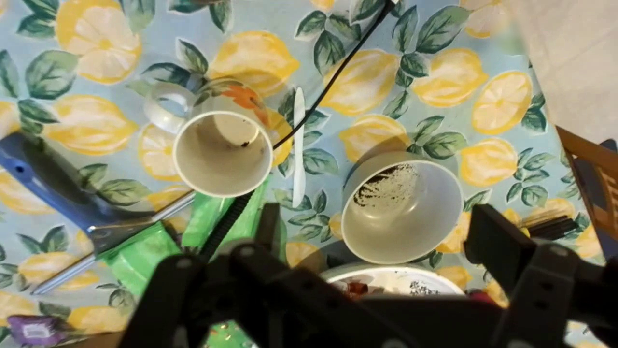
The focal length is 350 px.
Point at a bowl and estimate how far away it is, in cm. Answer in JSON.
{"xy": [402, 190], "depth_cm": 45.9}
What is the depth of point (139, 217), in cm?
42.8
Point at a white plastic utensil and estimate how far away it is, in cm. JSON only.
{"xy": [299, 99], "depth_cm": 38.8}
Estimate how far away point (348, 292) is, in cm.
49.2
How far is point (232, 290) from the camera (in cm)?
11.3
